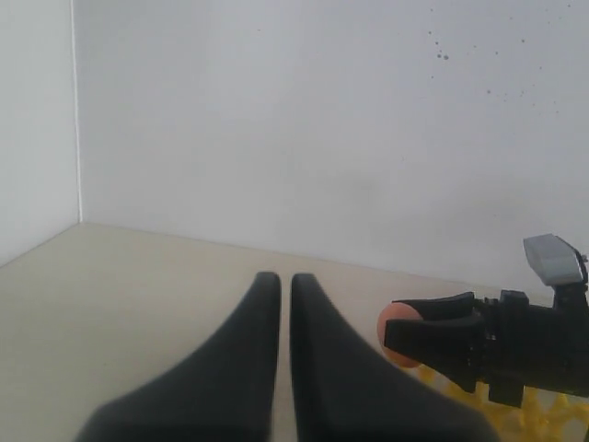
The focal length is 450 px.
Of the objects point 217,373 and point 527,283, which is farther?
point 527,283

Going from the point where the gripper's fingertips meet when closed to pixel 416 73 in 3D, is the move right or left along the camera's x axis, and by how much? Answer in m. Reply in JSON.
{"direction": "right", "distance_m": 0.162}

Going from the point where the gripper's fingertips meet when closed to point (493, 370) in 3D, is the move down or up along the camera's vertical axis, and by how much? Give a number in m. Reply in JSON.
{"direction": "down", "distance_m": 0.083}

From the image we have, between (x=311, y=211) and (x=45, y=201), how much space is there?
38.2 centimetres

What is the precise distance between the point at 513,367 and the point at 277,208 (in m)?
0.434

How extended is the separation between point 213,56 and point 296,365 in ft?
1.963

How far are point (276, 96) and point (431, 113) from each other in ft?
0.702

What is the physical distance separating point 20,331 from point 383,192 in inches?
18.83

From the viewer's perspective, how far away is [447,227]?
26.37 inches

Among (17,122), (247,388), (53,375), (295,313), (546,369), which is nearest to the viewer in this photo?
(247,388)

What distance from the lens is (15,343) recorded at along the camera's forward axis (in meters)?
0.455

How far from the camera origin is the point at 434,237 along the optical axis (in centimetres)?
67.6

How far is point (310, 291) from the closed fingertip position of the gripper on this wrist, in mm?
21

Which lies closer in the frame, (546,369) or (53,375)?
(546,369)

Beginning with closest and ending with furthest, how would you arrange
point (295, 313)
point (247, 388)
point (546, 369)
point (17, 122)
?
1. point (247, 388)
2. point (295, 313)
3. point (546, 369)
4. point (17, 122)

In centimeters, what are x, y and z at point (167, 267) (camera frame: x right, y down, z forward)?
(-17.4, 9.3, 63.1)

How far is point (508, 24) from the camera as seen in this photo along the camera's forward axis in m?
0.574

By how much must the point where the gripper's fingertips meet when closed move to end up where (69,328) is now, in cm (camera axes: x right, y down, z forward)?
(-23.8, 10.3, 36.4)

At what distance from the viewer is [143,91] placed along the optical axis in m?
0.657

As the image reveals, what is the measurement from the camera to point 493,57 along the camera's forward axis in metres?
0.588

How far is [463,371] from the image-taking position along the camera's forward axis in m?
0.322

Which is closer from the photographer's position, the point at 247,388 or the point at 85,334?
the point at 247,388

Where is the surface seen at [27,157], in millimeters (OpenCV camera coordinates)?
(-347, -57, 597)

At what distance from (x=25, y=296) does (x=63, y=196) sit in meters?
0.199

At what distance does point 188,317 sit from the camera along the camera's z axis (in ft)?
1.713

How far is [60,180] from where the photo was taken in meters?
0.672

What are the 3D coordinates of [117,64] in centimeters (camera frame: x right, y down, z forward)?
(-24.9, -19.3, 64.9)
